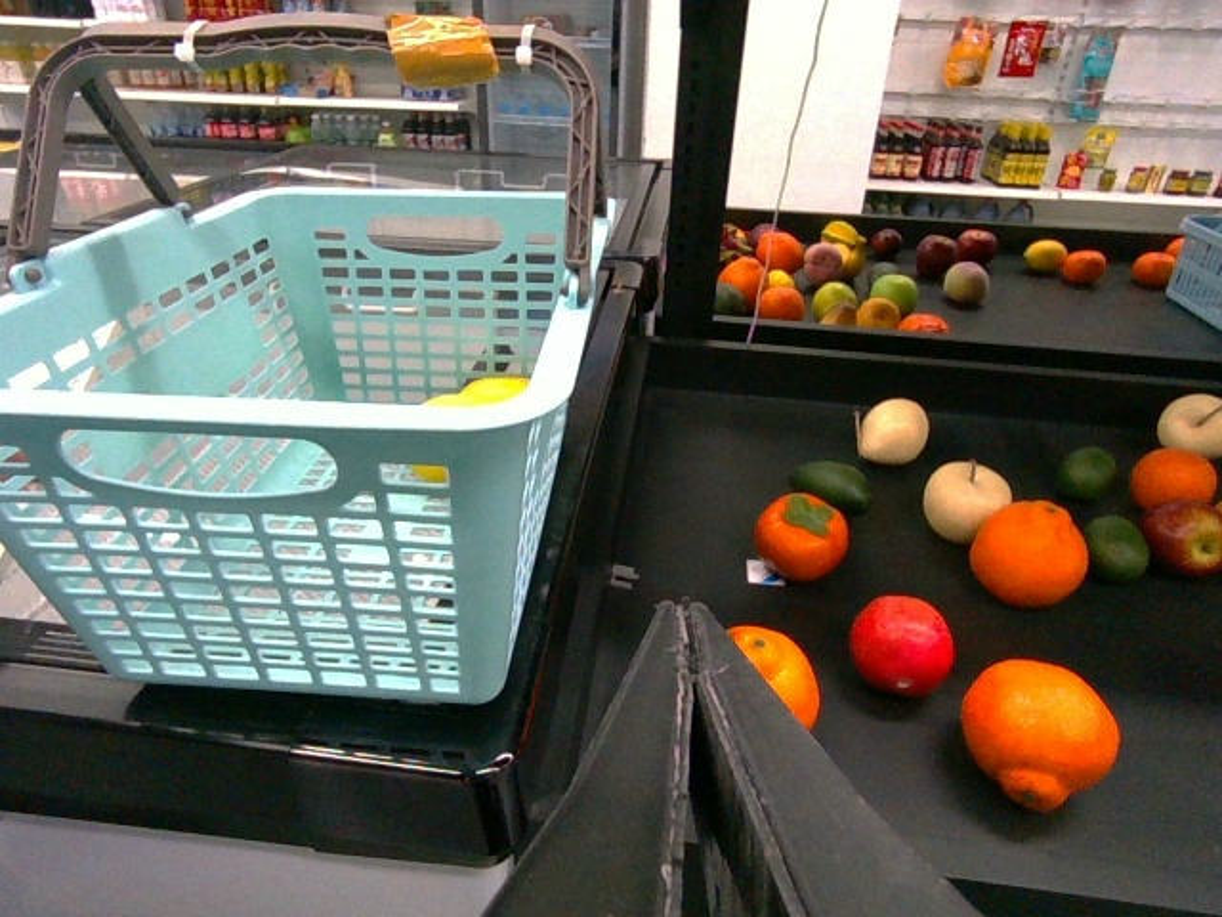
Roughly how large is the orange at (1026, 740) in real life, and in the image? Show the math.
Real size ~ 9.2 cm
Edges: (990, 777), (1085, 682)
Size in pixels = sqrt((1085 - 990)**2 + (777 - 682)**2) = 134 px
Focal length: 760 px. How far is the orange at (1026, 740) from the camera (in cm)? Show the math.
Depth = focal length * real size / size in pixels = 760 * 9.2 / 134 = 52.2 cm
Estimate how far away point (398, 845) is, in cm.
39.3
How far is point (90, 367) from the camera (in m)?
0.388
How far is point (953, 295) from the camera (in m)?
1.450
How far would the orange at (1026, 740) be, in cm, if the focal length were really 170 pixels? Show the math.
Depth = focal length * real size / size in pixels = 170 * 9.2 / 134 = 11.7 cm
